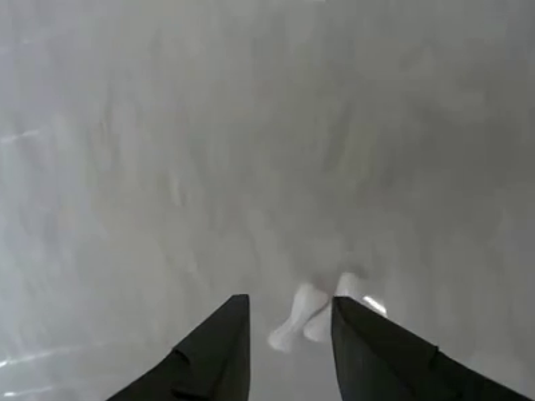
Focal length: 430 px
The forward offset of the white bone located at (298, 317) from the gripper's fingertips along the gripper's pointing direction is 2.6 cm.
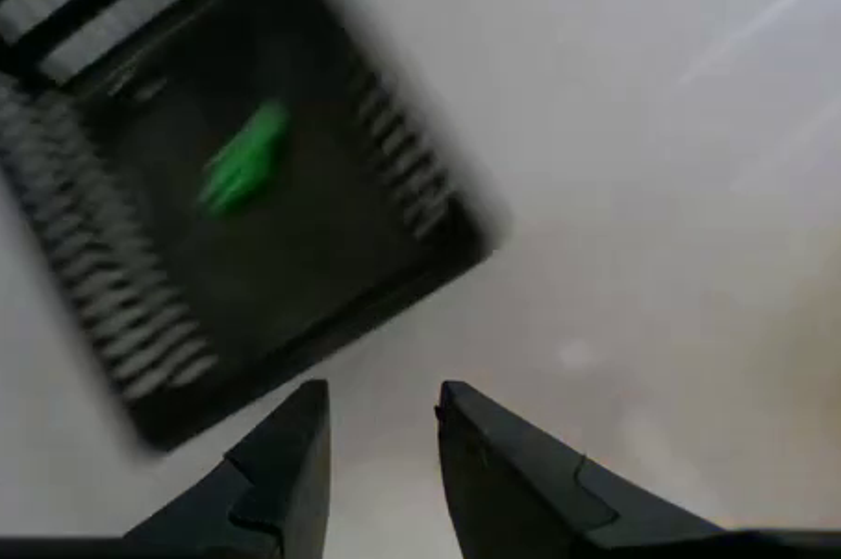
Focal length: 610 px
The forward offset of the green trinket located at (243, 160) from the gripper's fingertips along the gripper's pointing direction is 11.1 cm.
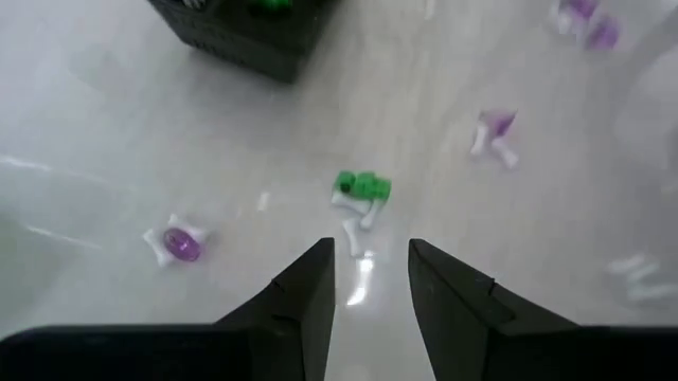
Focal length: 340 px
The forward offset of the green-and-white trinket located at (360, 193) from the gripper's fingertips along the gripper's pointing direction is 10.4 cm.
